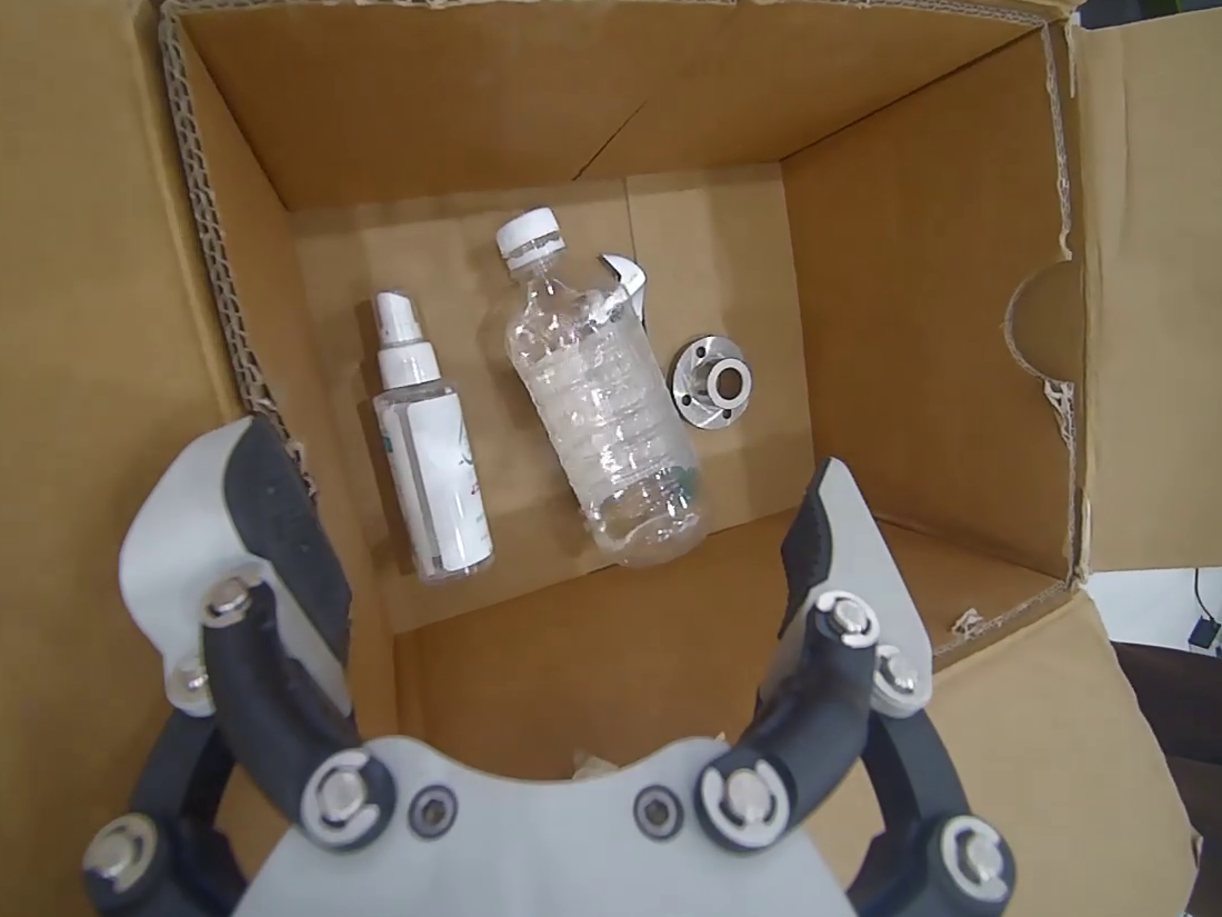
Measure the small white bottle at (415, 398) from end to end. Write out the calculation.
True span ≈ 13.5 cm
Endpoints: (388, 293), (461, 576)
Span in the image = √((461 - 388)² + (576 - 293)²) = 292 px
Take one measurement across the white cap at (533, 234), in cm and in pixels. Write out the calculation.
True span ≈ 2.9 cm
Endpoints: (499, 249), (558, 225)
Span in the image = √((558 - 499)² + (249 - 225)²) = 64 px
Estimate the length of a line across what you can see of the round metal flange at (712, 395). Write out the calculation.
True span ≈ 5.4 cm
Endpoints: (712, 336), (712, 429)
Span in the image = 429 - 336 = 93 px
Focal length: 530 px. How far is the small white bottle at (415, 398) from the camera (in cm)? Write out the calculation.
Depth = focal length · true span / span in the image = 530 · 13.5 / 292 = 24.5 cm
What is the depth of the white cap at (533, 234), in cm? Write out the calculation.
Depth = focal length · true span / span in the image = 530 · 2.9 / 64 = 24.0 cm
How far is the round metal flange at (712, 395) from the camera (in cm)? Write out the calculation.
Depth = focal length · true span / span in the image = 530 · 5.4 / 93 = 30.8 cm
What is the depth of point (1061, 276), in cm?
20.0
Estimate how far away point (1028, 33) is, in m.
0.19
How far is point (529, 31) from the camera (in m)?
0.14
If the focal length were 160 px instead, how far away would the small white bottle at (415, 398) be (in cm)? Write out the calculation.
Depth = focal length · true span / span in the image = 160 · 13.5 / 292 = 7.4 cm
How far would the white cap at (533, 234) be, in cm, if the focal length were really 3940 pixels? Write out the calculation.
Depth = focal length · true span / span in the image = 3940 · 2.9 / 64 = 178.5 cm
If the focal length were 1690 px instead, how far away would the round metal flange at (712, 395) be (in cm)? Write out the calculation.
Depth = focal length · true span / span in the image = 1690 · 5.4 / 93 = 98.1 cm
